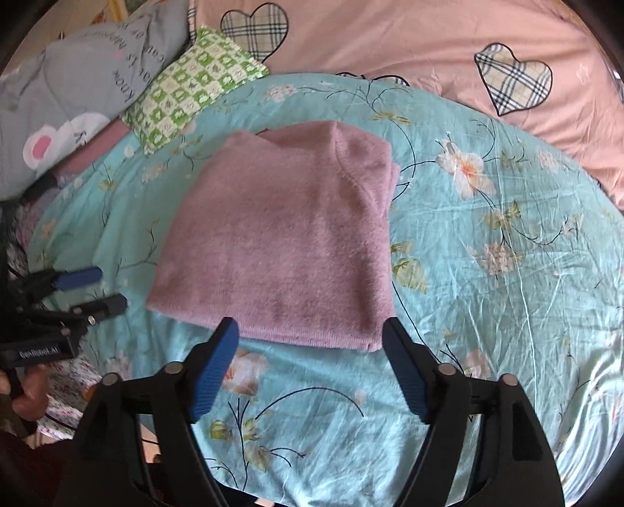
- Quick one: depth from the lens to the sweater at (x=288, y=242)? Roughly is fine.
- 20 cm.
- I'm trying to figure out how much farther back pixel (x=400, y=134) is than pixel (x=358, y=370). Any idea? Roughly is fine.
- 15 cm.
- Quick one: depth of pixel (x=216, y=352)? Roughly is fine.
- 8 cm.
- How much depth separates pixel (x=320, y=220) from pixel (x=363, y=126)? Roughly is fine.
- 15 cm.
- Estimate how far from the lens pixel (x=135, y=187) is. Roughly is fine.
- 37 cm.
